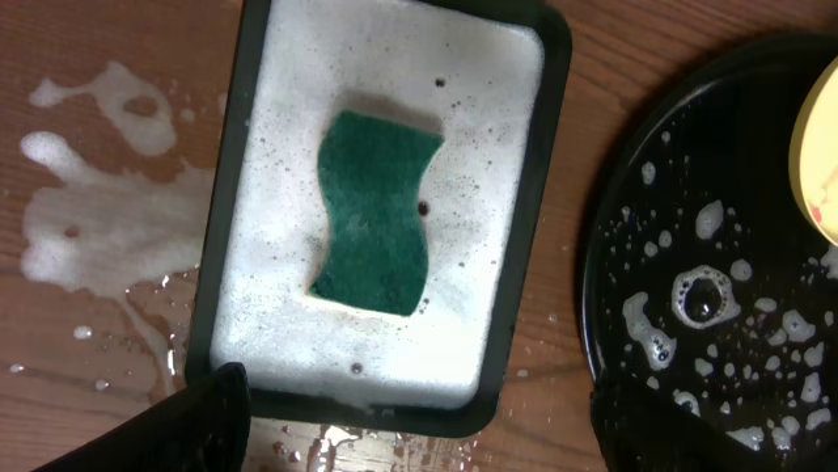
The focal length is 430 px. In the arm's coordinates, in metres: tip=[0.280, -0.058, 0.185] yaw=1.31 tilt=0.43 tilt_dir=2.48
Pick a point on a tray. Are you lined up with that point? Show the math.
Tray: at (333, 374)
Where the gripper would land: (372, 272)
Offset right in the image ≈ -0.024 m
Offset up in the image ≈ -0.068 m
Image right, in the arm's axes = (cos(yaw), sin(yaw)) = (cos(1.31), sin(1.31)) = (0.258, 0.966)
Image up, in the arm's axes = (-sin(yaw), cos(yaw)) = (-0.966, 0.258)
Move = offset right × image right + offset up × image up = -0.024 × (0.258, 0.966) + (-0.068) × (-0.966, 0.258) = (0.059, -0.041) m
Goal = tip + move = (0.280, -0.058) + (0.059, -0.041) = (0.339, -0.099) m
Distance to move = √(0.059² + (-0.041)²) = 0.072 m
Lined up (within 0.02 m)? 0.072 ≥ 0.02, so no
